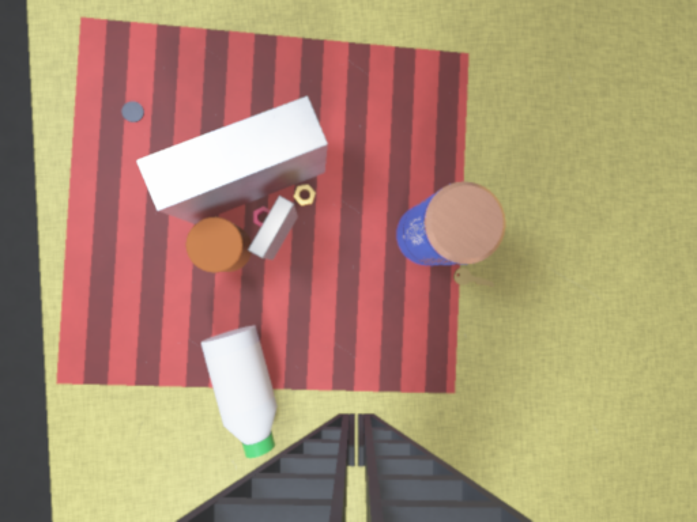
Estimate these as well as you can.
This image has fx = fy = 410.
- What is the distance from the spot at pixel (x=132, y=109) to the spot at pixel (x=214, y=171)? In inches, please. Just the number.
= 7
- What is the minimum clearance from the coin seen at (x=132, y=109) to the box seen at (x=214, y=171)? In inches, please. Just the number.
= 3
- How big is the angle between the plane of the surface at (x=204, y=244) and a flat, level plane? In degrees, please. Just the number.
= 0
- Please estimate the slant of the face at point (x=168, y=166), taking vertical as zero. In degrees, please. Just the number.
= 90
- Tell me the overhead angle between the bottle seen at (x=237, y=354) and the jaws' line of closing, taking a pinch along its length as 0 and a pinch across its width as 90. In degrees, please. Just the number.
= 75
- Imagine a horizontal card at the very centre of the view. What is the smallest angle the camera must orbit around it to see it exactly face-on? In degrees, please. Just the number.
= 5
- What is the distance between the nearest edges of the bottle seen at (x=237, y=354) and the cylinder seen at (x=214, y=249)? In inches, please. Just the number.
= 2
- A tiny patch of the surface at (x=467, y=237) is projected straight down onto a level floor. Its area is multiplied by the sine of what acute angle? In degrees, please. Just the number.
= 90
